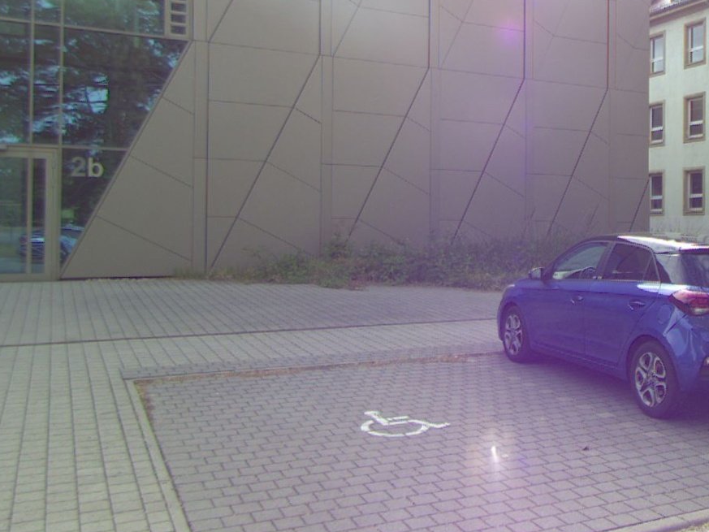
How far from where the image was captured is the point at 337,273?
1661cm

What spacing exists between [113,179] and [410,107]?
6741mm

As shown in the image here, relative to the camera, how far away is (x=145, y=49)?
1454 inches

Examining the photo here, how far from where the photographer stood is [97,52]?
118 feet

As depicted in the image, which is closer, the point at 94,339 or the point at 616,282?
the point at 616,282

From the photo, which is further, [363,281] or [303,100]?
[303,100]

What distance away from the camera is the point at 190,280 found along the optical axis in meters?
16.2

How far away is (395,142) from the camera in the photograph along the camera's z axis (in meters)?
19.5

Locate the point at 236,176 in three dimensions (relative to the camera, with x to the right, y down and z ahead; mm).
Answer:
(-2502, -1911, 18425)

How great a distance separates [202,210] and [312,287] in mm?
4325

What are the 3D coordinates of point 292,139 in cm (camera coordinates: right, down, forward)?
(-135, -278, 1871)

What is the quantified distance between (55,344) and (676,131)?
33.9m

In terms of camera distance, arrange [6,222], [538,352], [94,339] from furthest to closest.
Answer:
[6,222] > [94,339] > [538,352]

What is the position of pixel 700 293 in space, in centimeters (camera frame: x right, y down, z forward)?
(278, 23, 611)

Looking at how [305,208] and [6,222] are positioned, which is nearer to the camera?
[6,222]

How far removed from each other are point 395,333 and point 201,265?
8.60 m

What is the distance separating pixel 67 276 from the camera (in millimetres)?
17074

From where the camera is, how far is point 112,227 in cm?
1769

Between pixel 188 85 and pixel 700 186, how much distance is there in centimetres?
2636

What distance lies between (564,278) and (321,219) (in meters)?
11.6

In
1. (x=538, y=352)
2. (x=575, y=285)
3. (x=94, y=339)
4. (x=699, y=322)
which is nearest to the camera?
(x=699, y=322)

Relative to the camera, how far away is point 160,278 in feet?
54.5

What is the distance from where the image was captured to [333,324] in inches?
436
